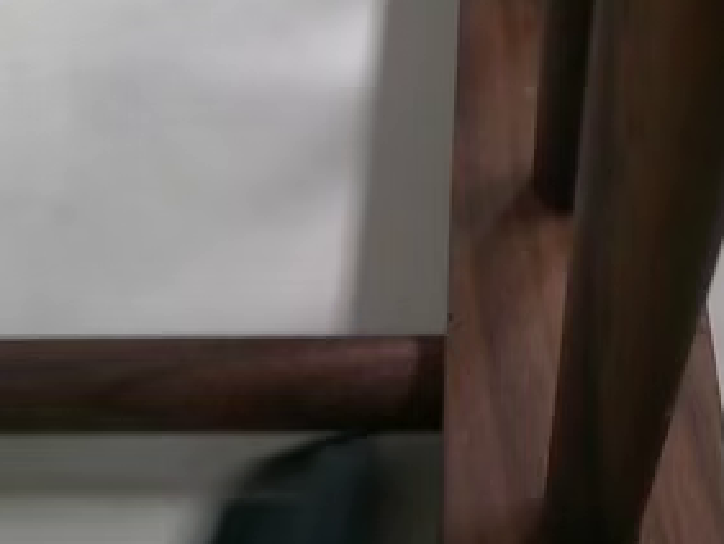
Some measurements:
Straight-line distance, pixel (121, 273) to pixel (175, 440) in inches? approximately 0.9 inches
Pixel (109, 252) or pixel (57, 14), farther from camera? pixel (57, 14)
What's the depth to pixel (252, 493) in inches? approximately 3.7 inches
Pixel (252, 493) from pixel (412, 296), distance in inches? approximately 1.2 inches
